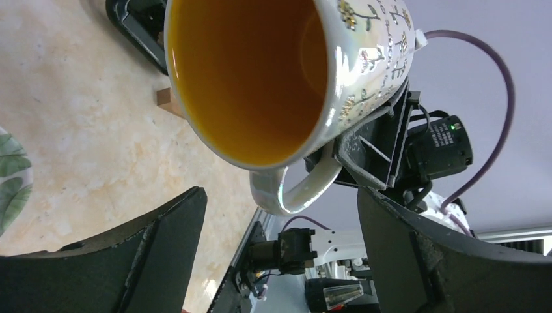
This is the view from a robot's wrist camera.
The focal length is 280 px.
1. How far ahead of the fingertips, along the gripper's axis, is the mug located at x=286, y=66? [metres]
Roughly 0.078 m
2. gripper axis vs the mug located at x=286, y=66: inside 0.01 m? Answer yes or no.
No
